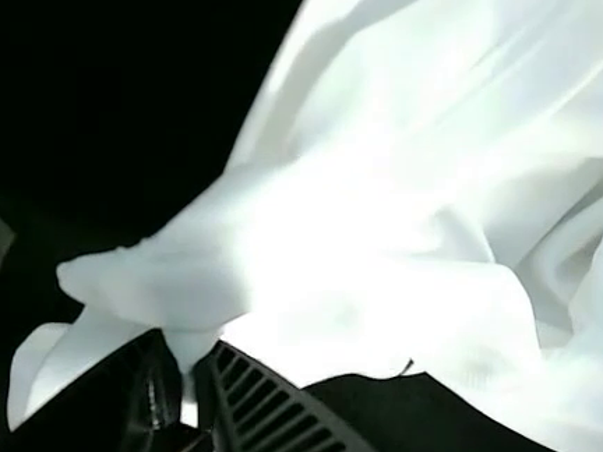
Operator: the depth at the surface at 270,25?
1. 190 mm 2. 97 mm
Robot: 1
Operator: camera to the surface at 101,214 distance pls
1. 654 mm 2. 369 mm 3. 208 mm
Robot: 3
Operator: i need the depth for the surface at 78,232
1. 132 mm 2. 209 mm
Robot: 2
